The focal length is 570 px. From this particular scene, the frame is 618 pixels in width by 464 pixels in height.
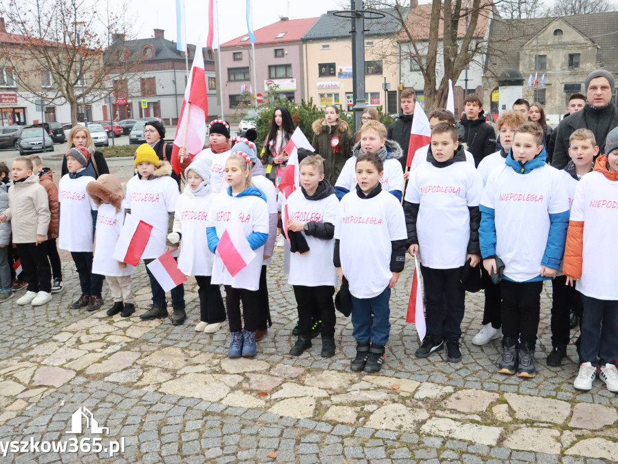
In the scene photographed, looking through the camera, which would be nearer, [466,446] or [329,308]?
[466,446]

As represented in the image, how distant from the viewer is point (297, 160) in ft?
16.8

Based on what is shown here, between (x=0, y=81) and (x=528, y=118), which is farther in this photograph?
(x=0, y=81)

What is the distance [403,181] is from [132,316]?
327cm

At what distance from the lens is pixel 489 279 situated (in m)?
4.84

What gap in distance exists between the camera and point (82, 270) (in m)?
6.51

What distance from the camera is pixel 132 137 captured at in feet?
111

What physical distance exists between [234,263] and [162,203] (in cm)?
147

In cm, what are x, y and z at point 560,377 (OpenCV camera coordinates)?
(190, 110, 422)

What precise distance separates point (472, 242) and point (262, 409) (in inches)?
80.4

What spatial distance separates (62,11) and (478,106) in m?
21.0

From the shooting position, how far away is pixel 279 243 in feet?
29.5

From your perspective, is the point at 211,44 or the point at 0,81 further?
the point at 0,81

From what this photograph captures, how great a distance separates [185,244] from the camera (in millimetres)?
5443

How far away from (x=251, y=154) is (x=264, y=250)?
3.39 ft

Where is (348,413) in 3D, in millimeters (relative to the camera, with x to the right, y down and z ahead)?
(273, 1251, 3902)

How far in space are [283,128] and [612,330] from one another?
14.1 feet

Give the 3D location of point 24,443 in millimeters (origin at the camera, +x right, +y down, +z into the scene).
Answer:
(-1883, 1399, 3802)

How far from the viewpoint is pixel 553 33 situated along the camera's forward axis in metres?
47.5

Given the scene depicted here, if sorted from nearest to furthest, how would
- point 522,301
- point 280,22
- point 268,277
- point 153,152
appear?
point 522,301 < point 153,152 < point 268,277 < point 280,22

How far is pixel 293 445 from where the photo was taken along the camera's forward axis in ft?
11.7

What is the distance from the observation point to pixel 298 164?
5.03 meters

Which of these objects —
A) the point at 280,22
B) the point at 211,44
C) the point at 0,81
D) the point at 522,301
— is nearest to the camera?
the point at 522,301
